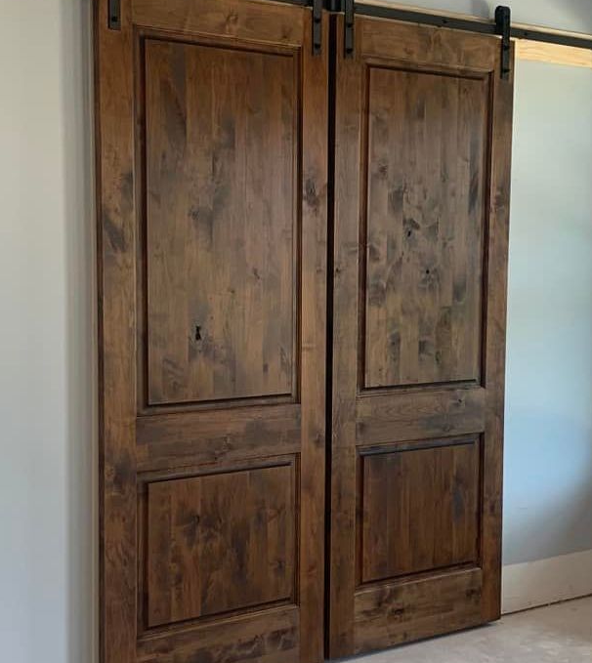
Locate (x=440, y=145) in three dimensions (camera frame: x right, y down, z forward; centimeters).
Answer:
(53, -68, 330)

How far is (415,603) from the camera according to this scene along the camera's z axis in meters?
3.38

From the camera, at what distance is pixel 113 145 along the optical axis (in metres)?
2.70

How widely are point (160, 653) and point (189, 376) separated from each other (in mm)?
884

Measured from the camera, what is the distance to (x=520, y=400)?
3.66m

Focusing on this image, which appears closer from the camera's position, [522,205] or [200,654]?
[200,654]

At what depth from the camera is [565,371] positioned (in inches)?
149

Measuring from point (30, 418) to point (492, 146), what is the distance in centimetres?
194

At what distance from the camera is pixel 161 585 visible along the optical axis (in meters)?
2.89

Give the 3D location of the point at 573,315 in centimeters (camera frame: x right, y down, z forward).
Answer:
(116, -7, 378)

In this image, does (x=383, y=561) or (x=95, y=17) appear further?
(x=383, y=561)

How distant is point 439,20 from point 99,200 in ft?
4.75

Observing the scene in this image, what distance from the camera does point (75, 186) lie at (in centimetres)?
272

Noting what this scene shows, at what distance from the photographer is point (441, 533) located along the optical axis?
344cm

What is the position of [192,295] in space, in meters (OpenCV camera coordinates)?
(-0.33, -0.12, 2.88)

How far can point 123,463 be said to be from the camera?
9.13ft

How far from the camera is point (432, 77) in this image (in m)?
3.27

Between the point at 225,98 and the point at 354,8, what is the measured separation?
1.95 feet

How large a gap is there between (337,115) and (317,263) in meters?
0.51

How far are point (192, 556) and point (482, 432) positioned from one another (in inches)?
48.7

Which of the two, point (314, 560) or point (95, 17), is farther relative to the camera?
point (314, 560)
